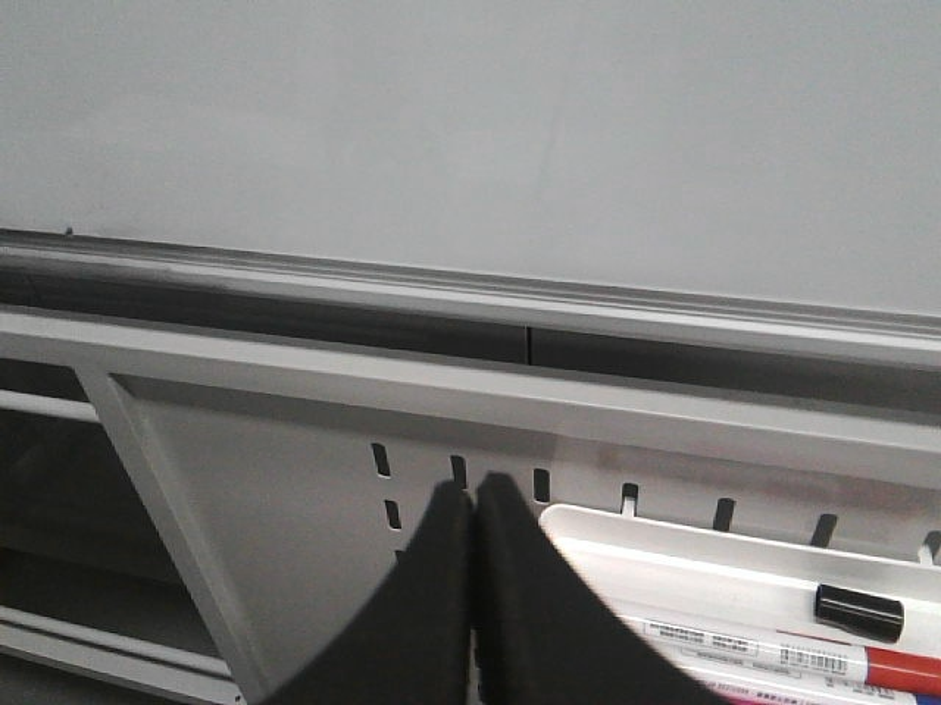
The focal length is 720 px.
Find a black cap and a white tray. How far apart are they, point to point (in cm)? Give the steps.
Black cap: pixel (860, 611), depth ≈ 30.1 cm
White tray: pixel (735, 589), depth ≈ 32.0 cm
Difference across the image ≈ 4.5 cm
Depth difference = 32.0 - 30.1 = 1.9 cm
Straight-line distance = sqrt(difference across the image^2 + depth difference^2) = sqrt(4.5^2 + 1.9^2) = 4.9 cm
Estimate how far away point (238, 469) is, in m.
0.384
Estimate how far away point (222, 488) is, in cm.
39.9
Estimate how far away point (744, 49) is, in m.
0.194
